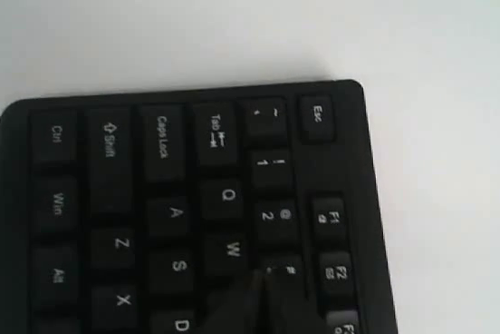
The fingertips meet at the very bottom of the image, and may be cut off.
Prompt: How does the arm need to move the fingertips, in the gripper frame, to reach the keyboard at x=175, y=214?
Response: 3.0 cm left, then 1.4 cm up, then 4.3 cm forward

